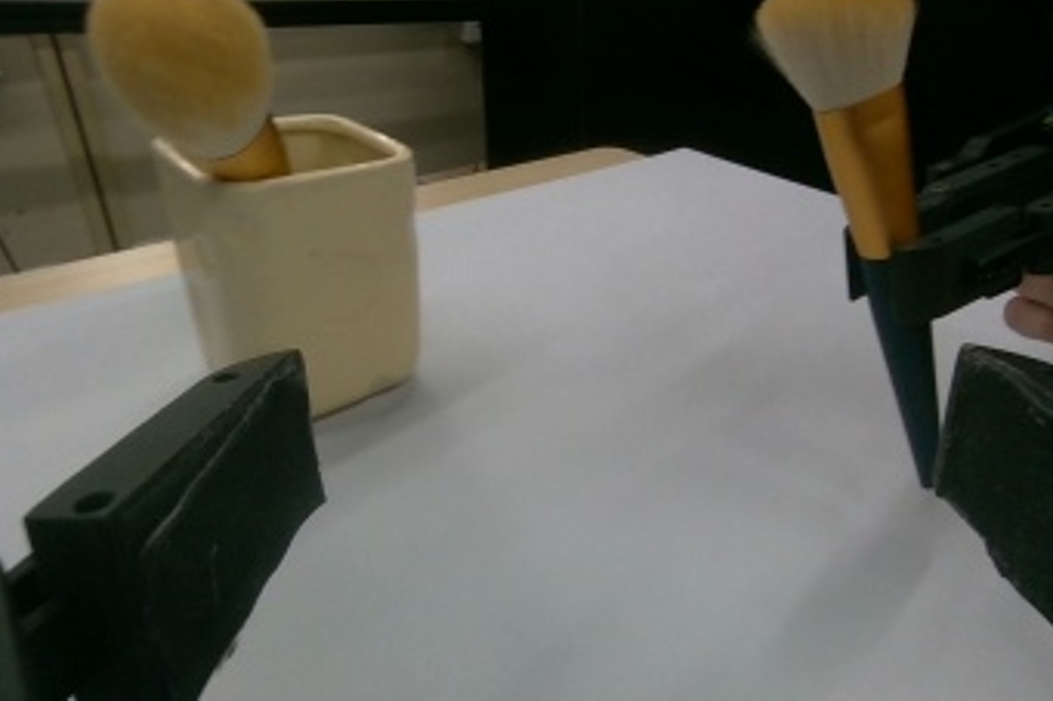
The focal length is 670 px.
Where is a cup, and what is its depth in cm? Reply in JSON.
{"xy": [297, 245], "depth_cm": 24.2}
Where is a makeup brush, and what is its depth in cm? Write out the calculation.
Location: (174, 29)
Edges: (150, 124), (257, 17)
Size in the image = √((257 − 150)² + (124 − 17)²) = 151 px
Actual size ≈ 4.3 cm
Distance from the camera = focal length × actual size ÷ size in the image = 670 × 4.3 ÷ 151 = 19.1 cm
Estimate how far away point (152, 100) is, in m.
0.18
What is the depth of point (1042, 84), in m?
0.85
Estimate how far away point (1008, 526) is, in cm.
7.9
